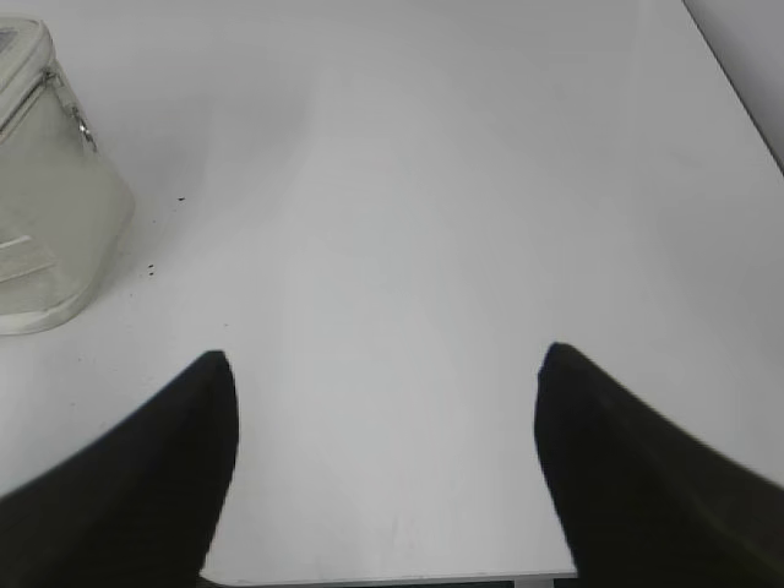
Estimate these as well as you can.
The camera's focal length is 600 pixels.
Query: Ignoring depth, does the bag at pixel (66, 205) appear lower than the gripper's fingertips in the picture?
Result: No.
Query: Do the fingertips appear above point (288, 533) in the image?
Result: Yes.
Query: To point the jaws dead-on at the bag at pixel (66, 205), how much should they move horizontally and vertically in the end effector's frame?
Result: Aligning the claw with the bag at pixel (66, 205) in the gripper frame takes 0.195 metres to the left and 0.045 metres down.
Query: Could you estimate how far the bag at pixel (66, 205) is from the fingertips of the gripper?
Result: From the fingertips, the distance to the bag comes to 0.332 metres.
